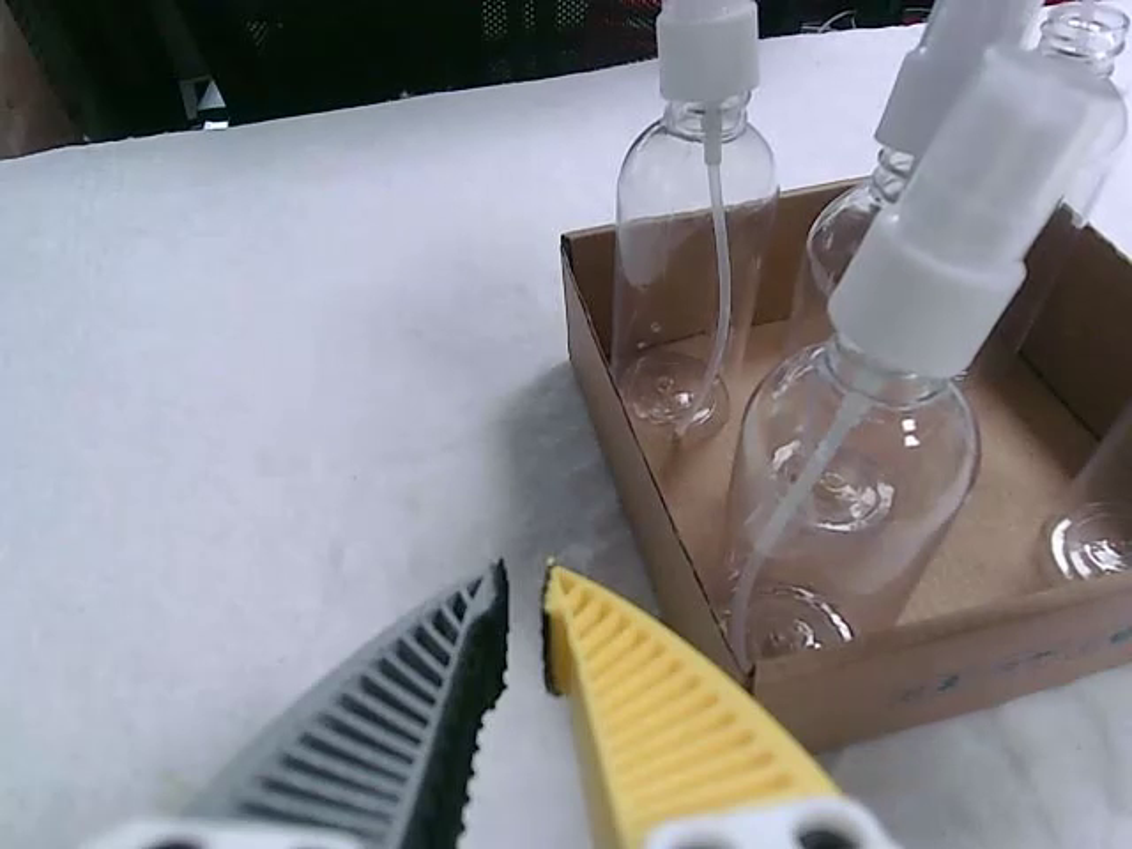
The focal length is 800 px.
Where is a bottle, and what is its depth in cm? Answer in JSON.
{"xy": [697, 190], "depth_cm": 20.8}
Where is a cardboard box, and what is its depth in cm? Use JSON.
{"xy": [987, 632], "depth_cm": 17.3}
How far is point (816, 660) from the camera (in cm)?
16.6
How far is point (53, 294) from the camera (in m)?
0.344
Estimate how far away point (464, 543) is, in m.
0.253
